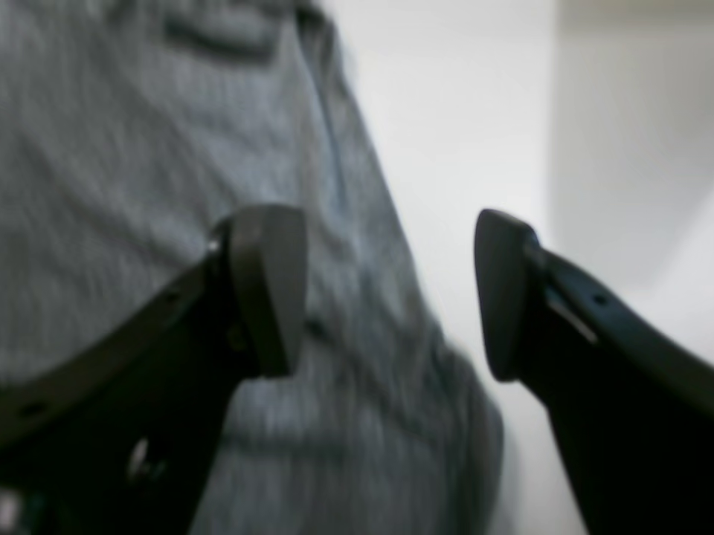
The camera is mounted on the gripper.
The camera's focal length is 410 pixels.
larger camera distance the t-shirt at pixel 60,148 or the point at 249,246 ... The t-shirt at pixel 60,148.
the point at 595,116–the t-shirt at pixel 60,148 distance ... 264 millimeters.
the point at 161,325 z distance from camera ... 73 millimeters.
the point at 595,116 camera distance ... 209 millimeters.
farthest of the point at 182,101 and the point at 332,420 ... The point at 182,101.
